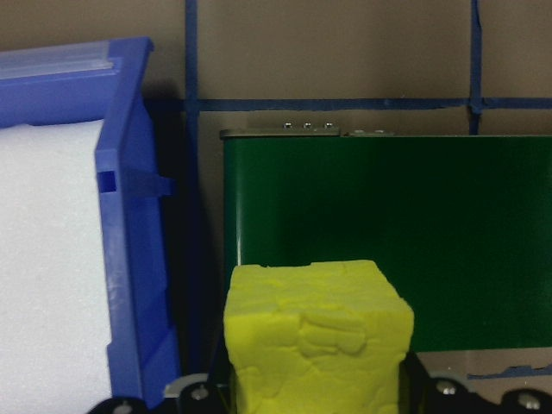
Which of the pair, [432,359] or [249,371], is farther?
[432,359]

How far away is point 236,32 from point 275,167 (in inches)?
5.45

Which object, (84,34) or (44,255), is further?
(84,34)

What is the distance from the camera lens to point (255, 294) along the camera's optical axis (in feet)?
0.444

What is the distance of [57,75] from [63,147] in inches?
2.19

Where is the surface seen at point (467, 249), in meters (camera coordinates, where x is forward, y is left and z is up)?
(0.273, -0.129, -0.029)

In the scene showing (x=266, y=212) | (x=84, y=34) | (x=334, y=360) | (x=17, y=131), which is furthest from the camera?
(x=84, y=34)

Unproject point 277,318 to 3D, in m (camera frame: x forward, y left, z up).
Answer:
(0.121, 0.001, -0.034)

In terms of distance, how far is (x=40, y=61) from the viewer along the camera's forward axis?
0.262 meters

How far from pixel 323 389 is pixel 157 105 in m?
0.275

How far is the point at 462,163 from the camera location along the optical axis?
0.890ft

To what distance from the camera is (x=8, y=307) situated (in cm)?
29.3

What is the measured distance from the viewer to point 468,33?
338 millimetres

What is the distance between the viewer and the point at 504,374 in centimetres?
34.8

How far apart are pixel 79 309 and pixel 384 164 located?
245 millimetres

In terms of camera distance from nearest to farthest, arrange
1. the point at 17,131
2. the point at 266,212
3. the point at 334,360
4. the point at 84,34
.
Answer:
the point at 334,360 → the point at 266,212 → the point at 17,131 → the point at 84,34

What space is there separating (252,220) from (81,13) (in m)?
0.228

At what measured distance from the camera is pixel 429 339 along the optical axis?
272 millimetres

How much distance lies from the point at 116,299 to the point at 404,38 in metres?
0.299

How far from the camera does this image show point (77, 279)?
297mm

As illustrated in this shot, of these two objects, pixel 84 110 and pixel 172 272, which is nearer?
pixel 84 110

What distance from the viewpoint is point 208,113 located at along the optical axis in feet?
1.088

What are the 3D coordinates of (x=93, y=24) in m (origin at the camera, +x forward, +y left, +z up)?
(0.326, 0.152, 0.150)
